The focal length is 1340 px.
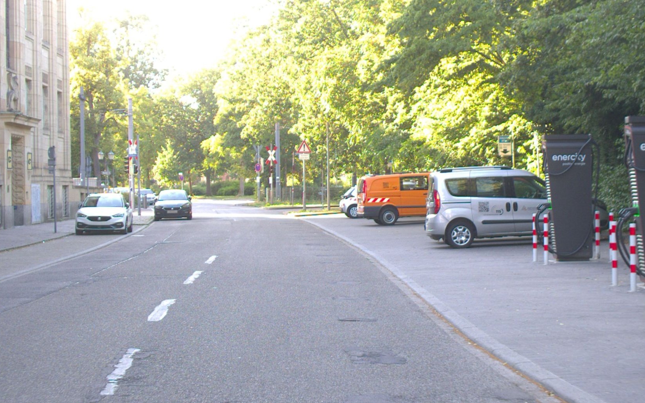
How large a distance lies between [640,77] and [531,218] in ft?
14.9

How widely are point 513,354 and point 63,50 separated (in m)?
47.3

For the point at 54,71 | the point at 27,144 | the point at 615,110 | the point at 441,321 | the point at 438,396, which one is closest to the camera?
the point at 438,396

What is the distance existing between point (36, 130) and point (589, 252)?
30.5 meters

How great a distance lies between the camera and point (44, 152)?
53.7m

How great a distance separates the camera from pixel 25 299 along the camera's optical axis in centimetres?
1975

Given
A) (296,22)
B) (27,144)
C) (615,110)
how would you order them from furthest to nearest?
1. (296,22)
2. (27,144)
3. (615,110)

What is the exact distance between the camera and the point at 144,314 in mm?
16759

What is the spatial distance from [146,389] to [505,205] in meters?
21.8

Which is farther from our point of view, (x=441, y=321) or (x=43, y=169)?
(x=43, y=169)

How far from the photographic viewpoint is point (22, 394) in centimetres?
1025

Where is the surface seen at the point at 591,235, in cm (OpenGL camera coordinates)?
(498, -62, -2481)

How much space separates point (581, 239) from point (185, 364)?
1434cm

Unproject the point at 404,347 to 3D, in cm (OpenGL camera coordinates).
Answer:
(81, -144, -1330)

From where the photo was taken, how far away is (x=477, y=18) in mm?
44663

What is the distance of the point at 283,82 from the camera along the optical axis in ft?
255

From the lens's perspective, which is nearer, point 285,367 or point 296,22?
point 285,367

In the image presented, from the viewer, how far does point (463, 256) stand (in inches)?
1128

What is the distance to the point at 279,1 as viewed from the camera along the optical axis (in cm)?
7438

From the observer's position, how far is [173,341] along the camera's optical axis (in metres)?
13.6

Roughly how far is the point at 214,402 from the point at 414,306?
8.36m

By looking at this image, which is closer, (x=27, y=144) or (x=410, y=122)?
(x=27, y=144)

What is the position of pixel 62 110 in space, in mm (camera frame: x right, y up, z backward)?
(-11131, 3884, -57213)
